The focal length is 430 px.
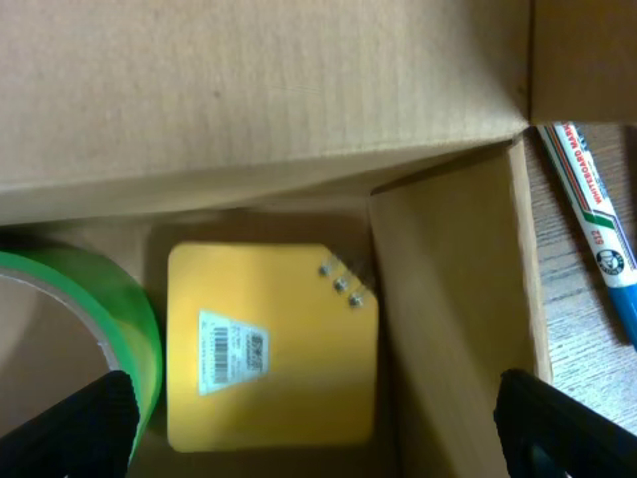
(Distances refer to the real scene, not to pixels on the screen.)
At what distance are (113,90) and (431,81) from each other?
61mm

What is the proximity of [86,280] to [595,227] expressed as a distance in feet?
0.69

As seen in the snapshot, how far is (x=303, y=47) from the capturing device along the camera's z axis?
0.08 metres

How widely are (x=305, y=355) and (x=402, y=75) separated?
0.12 metres

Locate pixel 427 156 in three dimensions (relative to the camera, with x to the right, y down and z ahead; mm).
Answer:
(26, -20, 103)

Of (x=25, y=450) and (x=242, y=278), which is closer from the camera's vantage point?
(x=25, y=450)

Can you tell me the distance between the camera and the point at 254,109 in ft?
0.27

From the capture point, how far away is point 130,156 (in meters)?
0.08

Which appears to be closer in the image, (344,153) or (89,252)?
(344,153)

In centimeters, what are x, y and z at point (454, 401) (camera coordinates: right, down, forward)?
(4.2, 5.0, 13.1)

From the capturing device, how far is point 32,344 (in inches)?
6.47

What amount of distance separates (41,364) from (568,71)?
19.2 cm

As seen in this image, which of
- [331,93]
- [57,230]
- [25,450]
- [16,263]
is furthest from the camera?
[57,230]

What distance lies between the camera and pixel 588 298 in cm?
21.0

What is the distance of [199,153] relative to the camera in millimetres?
82

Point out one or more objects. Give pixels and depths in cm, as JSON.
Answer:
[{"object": "green tape roll", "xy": [96, 299], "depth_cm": 12.7}]

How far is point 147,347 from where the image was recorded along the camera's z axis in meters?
0.15

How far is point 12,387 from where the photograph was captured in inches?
6.40
